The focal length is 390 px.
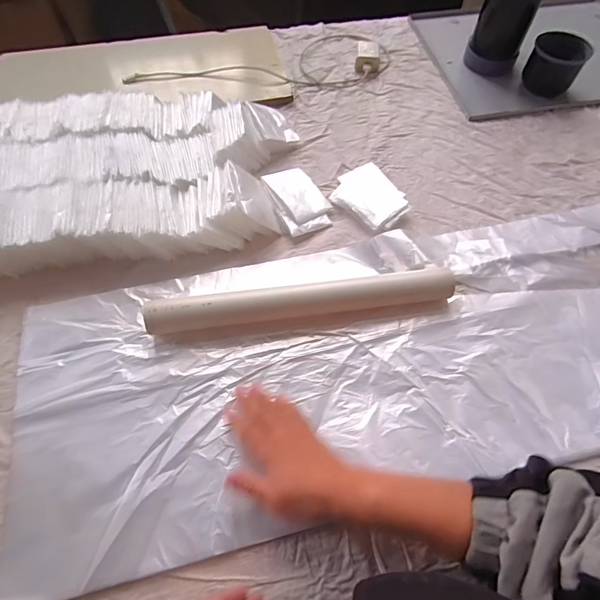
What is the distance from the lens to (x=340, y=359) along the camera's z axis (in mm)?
452

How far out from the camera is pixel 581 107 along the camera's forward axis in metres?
0.667

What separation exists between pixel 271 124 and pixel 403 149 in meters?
0.216

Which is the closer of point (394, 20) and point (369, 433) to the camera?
point (369, 433)

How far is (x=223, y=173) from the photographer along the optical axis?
52.7 centimetres

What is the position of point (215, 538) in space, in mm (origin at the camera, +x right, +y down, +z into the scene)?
(-78, 219, 359)

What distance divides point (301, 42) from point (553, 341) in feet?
2.287

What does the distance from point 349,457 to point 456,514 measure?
0.119 metres

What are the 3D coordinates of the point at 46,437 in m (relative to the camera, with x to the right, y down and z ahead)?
(-0.260, 0.141, 0.402)

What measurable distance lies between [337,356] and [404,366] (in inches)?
3.02

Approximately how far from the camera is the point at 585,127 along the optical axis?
0.642m

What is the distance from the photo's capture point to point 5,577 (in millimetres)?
342

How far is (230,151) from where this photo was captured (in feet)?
1.828

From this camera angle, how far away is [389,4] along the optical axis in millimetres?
1591

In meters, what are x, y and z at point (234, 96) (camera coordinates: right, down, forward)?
(-0.112, -0.351, 0.675)

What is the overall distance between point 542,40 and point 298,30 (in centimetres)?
44.1

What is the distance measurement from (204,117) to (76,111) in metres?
0.180

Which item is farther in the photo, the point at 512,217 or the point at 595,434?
the point at 512,217

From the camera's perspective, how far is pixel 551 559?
263mm

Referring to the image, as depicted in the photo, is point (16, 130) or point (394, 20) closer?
point (16, 130)

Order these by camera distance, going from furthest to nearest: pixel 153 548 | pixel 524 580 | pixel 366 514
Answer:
pixel 153 548 → pixel 366 514 → pixel 524 580

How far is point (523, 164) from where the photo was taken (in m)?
0.607

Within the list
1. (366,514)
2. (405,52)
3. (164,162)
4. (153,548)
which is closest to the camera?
(366,514)
